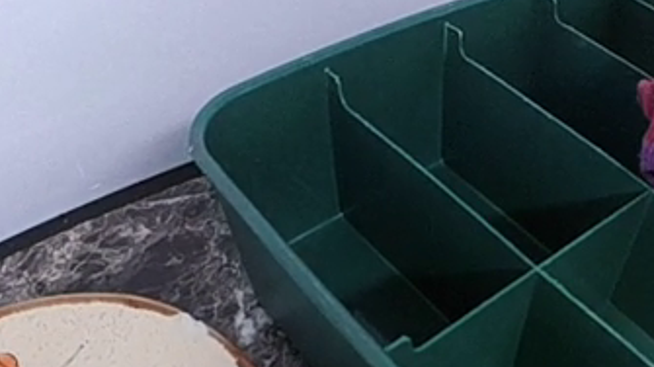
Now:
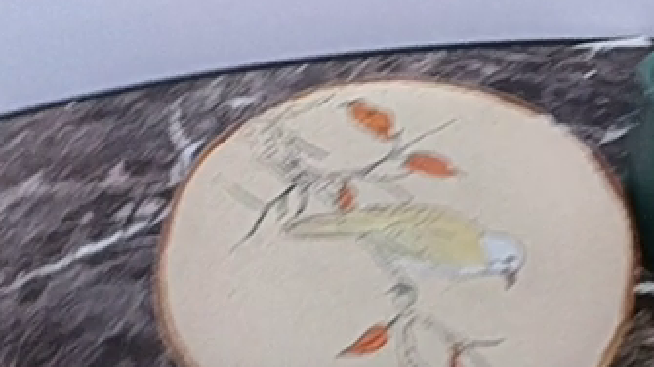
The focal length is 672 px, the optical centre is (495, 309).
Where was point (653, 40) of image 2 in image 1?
hidden
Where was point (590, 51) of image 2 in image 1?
hidden
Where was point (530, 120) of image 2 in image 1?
[164, 322]
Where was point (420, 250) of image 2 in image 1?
out of view
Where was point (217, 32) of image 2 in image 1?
out of view
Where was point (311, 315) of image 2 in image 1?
out of view
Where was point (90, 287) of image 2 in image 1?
out of view
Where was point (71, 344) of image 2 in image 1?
out of view
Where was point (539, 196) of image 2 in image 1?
out of view
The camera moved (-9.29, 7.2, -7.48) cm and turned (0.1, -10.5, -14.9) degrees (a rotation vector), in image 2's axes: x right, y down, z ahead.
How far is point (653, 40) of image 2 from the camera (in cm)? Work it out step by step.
In image 1: hidden, so can't triangulate
Depth ≈ 45.2 cm
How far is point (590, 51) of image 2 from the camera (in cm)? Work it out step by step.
In image 1: hidden, so can't triangulate
Depth ≈ 40.4 cm
